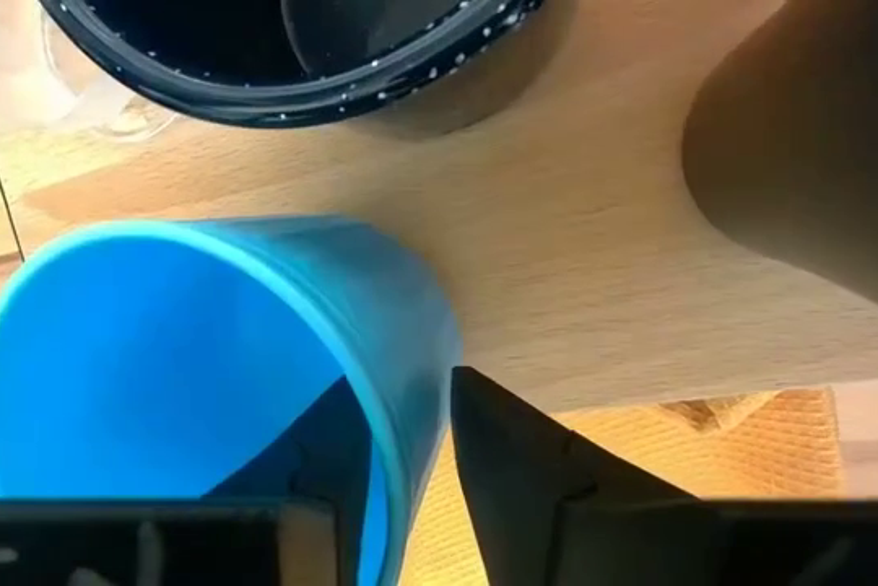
The lateral correction needed for the bright blue mug at (x=174, y=332) is to the left.
The bright blue mug at (x=174, y=332) lies ahead of the gripper tips, along the gripper axis, by 0.031 m.
